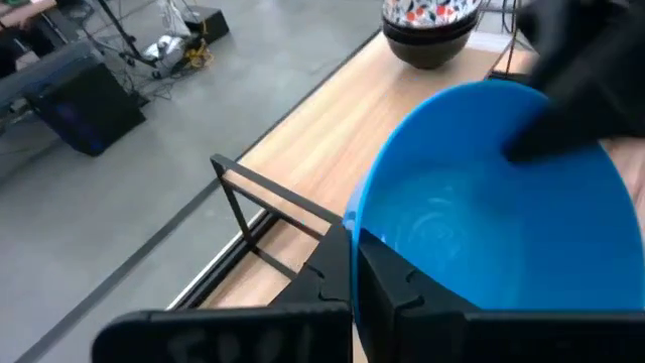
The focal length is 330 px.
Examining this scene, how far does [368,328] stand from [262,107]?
7.692 feet

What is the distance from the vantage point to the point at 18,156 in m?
2.488

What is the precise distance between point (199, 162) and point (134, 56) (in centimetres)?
165.6

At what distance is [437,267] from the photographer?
14.2 cm

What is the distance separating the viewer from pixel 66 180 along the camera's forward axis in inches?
86.14

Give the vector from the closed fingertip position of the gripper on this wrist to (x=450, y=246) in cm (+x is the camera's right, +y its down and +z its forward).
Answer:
(4.6, 0.9, 3.6)

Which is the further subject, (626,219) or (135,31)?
(135,31)

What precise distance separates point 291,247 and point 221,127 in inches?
75.82

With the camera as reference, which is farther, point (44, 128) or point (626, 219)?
point (44, 128)

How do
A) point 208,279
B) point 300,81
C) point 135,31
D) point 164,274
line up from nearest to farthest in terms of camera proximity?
point 208,279 < point 164,274 < point 300,81 < point 135,31

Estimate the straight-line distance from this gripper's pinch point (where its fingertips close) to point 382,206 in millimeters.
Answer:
29

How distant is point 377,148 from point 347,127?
2.15 inches

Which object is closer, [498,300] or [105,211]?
[498,300]

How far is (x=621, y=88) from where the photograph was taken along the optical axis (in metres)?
0.117

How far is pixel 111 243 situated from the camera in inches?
68.92

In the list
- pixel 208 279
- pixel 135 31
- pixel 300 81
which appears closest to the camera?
pixel 208 279

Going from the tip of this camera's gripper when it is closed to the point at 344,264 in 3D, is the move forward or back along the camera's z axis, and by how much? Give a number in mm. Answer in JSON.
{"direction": "back", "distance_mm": 32}

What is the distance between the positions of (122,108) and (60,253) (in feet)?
3.558

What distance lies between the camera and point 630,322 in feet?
0.119

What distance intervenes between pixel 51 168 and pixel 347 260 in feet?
9.778

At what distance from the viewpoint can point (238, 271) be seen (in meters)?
0.497

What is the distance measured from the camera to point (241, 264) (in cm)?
50.3

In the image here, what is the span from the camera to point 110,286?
1.565 meters

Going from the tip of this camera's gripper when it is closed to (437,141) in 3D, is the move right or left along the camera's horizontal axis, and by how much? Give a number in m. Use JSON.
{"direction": "right", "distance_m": 0.036}

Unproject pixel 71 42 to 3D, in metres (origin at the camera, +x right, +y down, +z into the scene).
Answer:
(-1.881, -1.046, 2.386)

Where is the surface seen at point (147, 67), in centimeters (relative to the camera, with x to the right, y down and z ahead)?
(-165.8, -109.3, 301.7)

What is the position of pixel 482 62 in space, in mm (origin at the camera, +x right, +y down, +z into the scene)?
(212, -165, 437)
